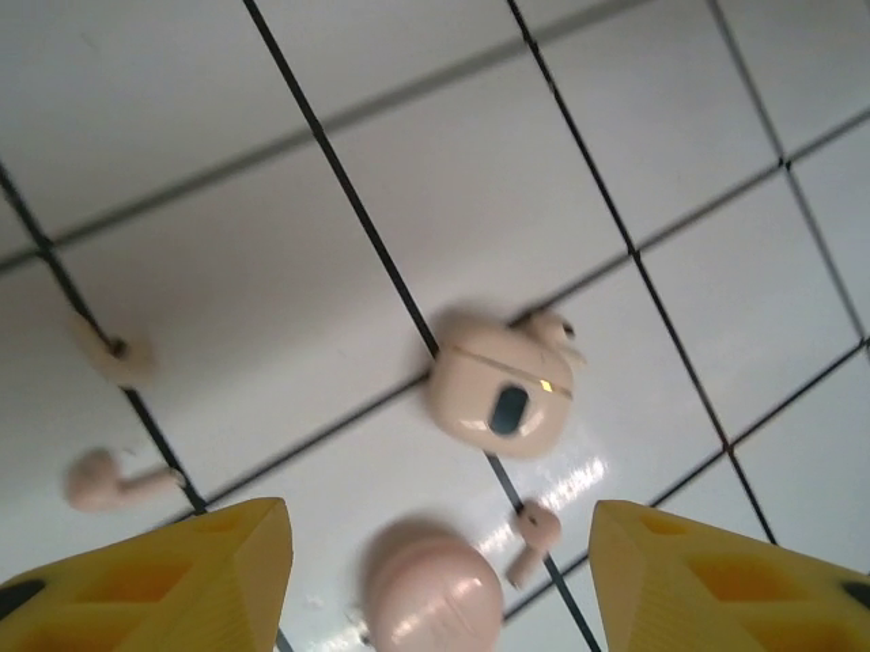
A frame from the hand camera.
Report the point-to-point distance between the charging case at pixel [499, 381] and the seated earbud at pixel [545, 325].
34 mm
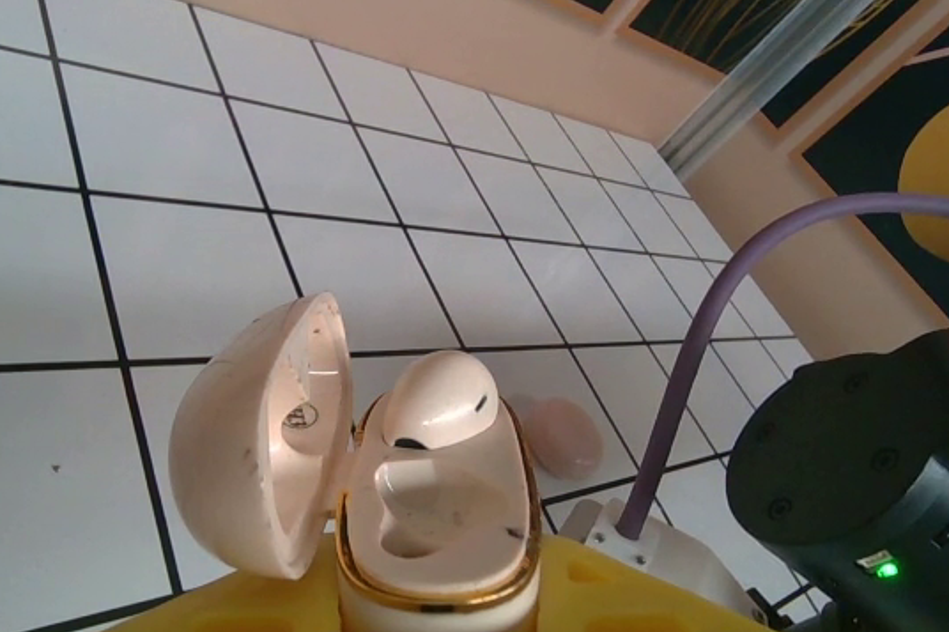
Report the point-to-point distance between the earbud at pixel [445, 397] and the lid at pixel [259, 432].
32 mm
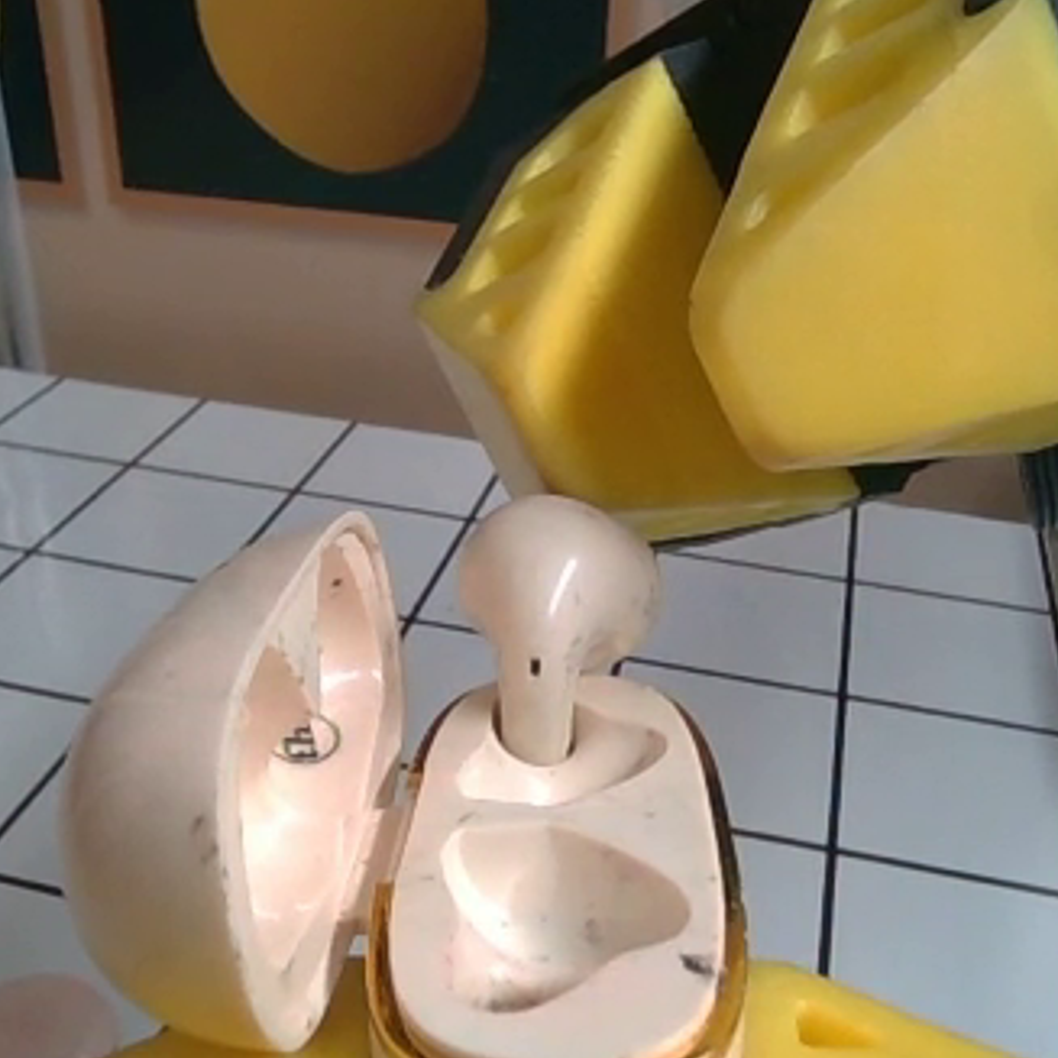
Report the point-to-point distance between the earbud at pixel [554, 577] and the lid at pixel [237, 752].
27 mm
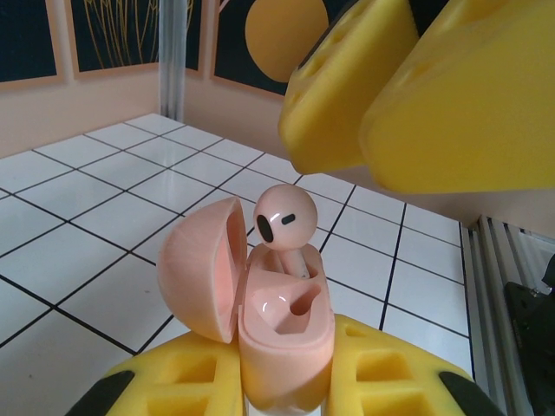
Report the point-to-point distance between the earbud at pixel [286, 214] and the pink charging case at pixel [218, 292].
22 mm
